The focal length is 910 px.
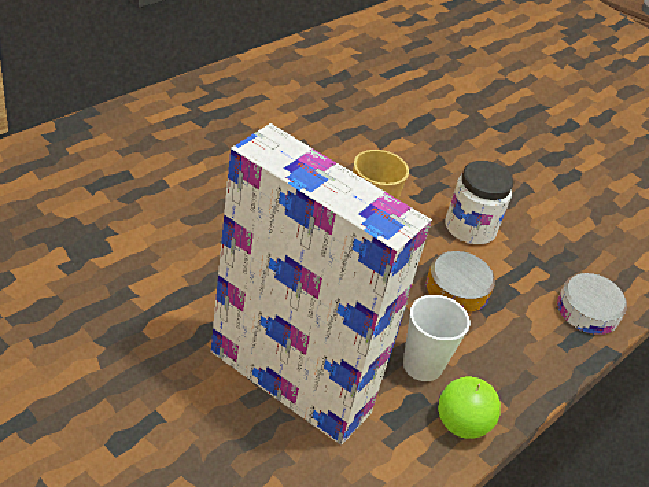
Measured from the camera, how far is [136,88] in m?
2.605

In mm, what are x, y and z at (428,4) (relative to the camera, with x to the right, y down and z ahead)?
(198, -452, 1745)

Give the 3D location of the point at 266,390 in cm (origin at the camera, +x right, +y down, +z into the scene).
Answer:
(-6.5, 16.5, 102.3)

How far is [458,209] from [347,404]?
0.395 metres

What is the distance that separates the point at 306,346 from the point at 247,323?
80 mm

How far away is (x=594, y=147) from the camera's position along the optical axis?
4.870ft

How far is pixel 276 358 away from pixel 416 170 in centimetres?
48.8

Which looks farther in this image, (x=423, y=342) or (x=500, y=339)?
(x=500, y=339)

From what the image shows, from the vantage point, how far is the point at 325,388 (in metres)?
0.953

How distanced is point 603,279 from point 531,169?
0.895ft

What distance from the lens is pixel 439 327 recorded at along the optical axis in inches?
42.39

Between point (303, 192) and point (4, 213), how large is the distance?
51.7 cm

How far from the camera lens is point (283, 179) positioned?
83.3cm

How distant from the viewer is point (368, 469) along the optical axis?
38.21 inches

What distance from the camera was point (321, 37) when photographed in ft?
5.242

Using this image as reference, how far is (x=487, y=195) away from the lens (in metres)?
1.200

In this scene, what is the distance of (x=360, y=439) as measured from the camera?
0.997 m

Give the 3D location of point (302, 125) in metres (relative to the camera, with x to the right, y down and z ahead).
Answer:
(-0.033, -0.180, 1.403)

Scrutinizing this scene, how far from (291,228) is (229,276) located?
0.130 meters
